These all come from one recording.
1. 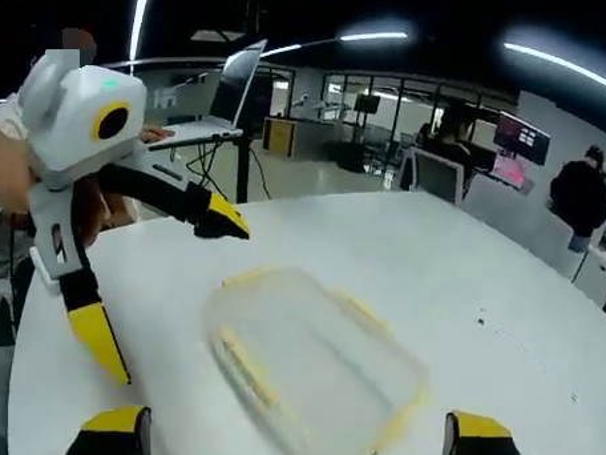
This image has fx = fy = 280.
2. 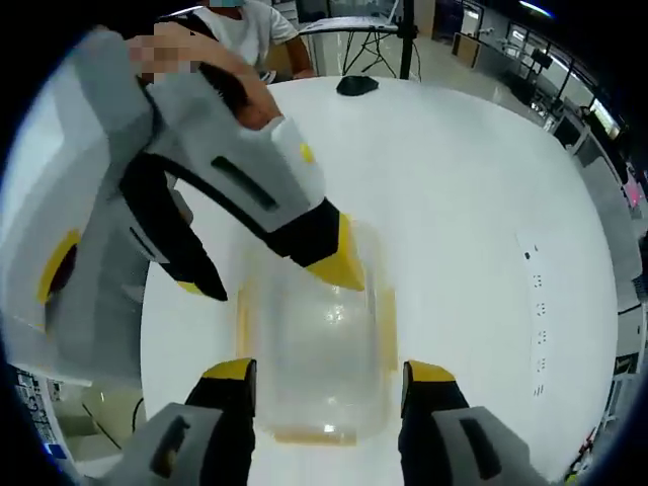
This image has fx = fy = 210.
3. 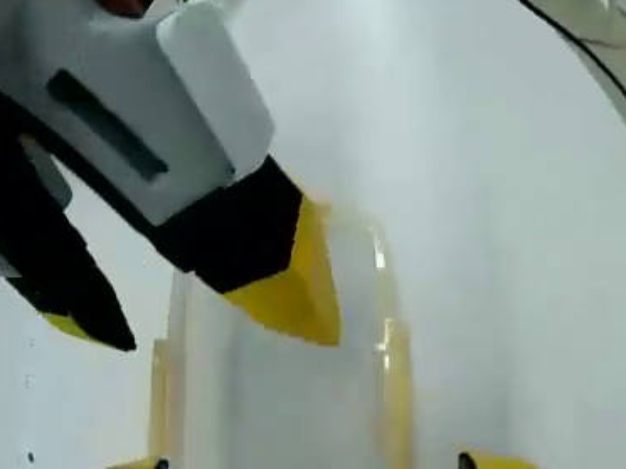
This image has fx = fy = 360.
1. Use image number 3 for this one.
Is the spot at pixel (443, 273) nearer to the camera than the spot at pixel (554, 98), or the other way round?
the spot at pixel (443, 273)
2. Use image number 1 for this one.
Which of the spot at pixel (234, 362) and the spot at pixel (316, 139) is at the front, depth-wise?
the spot at pixel (234, 362)
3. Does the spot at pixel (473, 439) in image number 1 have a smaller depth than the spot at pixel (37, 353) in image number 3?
yes
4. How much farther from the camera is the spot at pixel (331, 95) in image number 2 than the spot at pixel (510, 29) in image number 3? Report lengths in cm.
4.8 cm
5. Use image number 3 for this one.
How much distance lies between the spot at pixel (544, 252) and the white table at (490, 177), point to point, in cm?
~6.6 cm
